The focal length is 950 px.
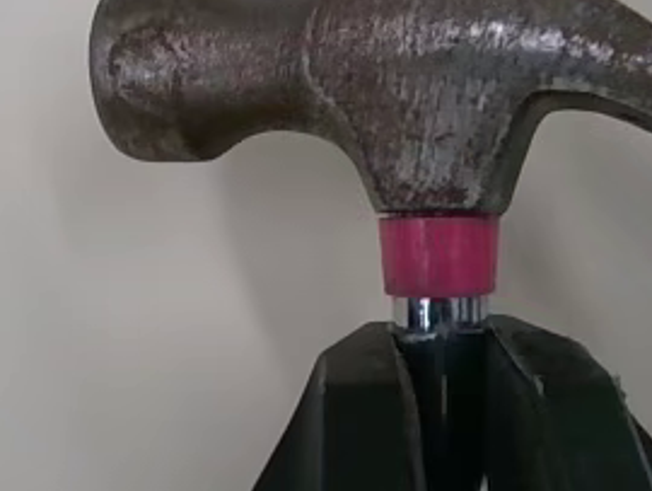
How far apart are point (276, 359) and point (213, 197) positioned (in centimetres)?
2.4

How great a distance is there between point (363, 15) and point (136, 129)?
2.8 cm

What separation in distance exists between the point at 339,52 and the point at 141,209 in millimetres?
49

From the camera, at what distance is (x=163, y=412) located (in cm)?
12.9

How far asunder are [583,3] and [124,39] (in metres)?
0.05

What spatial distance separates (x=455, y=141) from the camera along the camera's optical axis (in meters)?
0.09

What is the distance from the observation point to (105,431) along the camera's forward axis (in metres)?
0.13

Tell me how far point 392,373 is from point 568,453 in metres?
0.02

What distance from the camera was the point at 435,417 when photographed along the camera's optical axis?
0.303 ft

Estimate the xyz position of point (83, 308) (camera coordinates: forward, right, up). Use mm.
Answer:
(131, -33, -9)

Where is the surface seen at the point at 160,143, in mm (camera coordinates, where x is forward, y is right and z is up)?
(104, -18, 11)

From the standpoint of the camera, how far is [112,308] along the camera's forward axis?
131mm

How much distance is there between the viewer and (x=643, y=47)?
90 millimetres

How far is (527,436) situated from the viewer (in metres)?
0.07

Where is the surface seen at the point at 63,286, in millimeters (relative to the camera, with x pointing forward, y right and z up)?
(132, -36, -6)

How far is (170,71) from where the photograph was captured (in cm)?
9.9

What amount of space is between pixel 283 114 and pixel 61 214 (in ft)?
0.16

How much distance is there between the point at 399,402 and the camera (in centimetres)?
7.7
